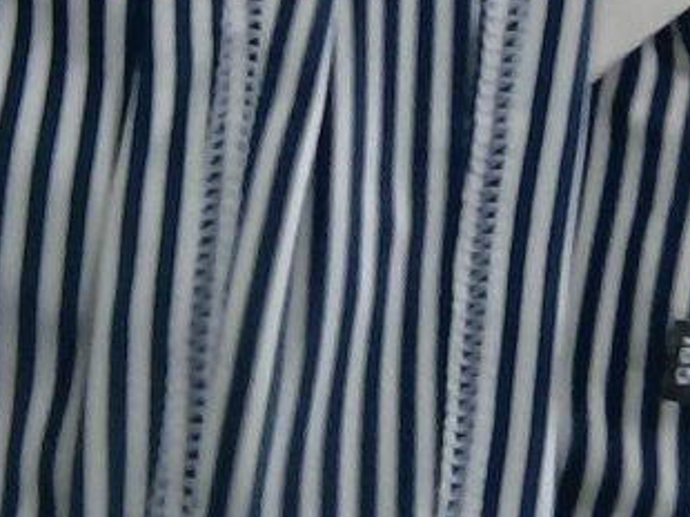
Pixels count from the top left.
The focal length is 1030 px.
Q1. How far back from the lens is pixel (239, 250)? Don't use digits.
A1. one hundred sixty-four millimetres

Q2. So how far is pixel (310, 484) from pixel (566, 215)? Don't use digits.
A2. sixty-two millimetres

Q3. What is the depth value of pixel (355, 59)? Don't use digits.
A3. one hundred seventy-one millimetres

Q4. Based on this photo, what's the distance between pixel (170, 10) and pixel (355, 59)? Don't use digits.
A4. thirty-two millimetres

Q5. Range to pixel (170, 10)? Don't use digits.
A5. one hundred sixty-six millimetres

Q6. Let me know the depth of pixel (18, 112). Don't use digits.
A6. one hundred sixty-three millimetres

